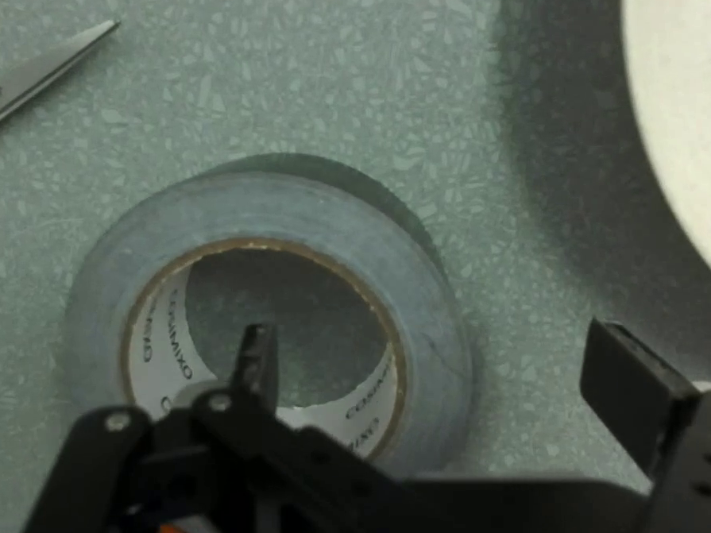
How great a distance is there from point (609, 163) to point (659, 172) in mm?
38

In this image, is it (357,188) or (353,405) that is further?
(353,405)

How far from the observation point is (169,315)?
0.640ft

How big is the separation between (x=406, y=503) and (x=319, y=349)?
0.443ft

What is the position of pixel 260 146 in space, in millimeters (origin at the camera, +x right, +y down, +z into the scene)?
(-32, -41, 196)

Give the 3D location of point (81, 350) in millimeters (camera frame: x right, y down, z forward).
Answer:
(-81, 25, 167)

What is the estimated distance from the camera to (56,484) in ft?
0.293

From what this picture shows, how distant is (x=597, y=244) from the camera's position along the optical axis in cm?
20.0

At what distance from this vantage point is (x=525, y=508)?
0.091m

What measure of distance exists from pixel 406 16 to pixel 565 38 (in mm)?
49

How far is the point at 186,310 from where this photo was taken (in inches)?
8.37

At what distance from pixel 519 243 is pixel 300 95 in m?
0.088

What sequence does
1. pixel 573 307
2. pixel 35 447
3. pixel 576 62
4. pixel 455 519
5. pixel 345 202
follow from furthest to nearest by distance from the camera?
pixel 35 447 > pixel 573 307 > pixel 576 62 > pixel 345 202 > pixel 455 519

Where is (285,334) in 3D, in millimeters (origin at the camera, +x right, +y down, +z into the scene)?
(-26, 25, 214)

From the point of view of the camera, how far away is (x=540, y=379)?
215mm

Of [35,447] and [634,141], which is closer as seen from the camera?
[634,141]

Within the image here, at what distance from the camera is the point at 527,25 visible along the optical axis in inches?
7.18

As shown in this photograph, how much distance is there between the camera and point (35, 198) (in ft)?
0.668

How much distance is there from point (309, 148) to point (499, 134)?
0.062 m

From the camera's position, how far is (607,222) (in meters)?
0.198

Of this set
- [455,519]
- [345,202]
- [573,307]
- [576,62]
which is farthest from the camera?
[573,307]

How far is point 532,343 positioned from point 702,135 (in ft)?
0.272

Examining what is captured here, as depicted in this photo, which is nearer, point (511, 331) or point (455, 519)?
point (455, 519)
